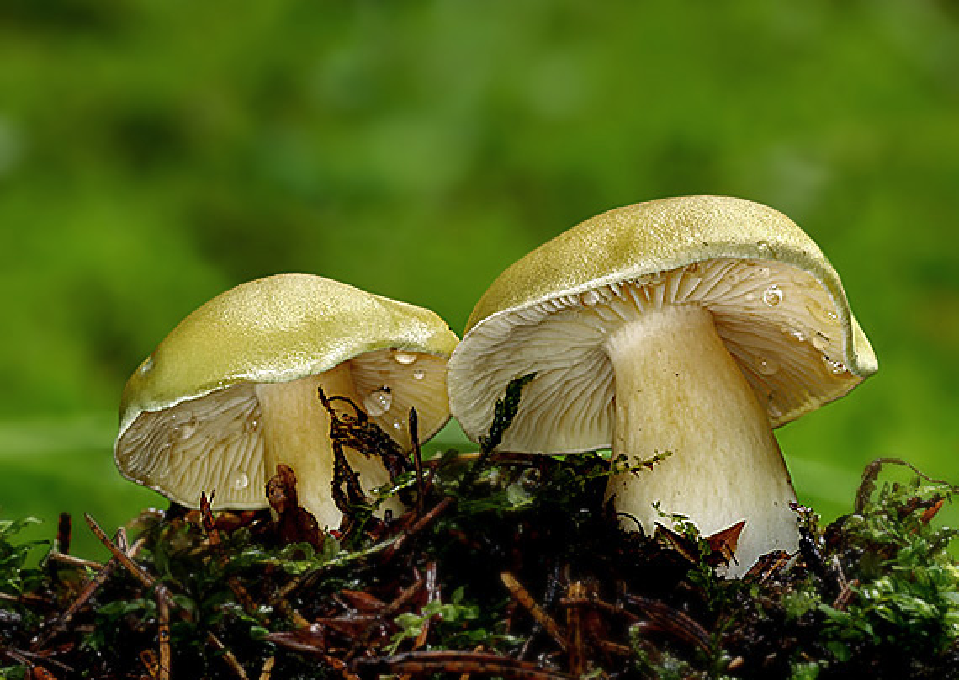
Query: Can you tell how far the mushroom stem seen at x=695, y=435 is from the camera? Measure in m.
Result: Roughly 0.20 metres from the viewpoint.
Query: Can you tell how far the mushroom seen at x=670, y=357 is from the camera? Measure in m.
Result: Roughly 0.20 metres from the viewpoint.
Query: Can you tell how far the spot at pixel x=360, y=324 is from the camera? Measure in m.
Result: Roughly 0.19 metres from the viewpoint.
Query: Can you tell how far the spot at pixel x=251, y=332 is from the camera? Measure in m.
Result: Roughly 0.19 metres from the viewpoint.
Query: Can you tell how far the spot at pixel x=179, y=500 is from the camera? Measure in m.
Result: Roughly 0.23 metres from the viewpoint.
Query: Can you tell how far the spot at pixel x=667, y=249 is from the camera? Measure in m.
Result: Roughly 0.17 metres from the viewpoint.
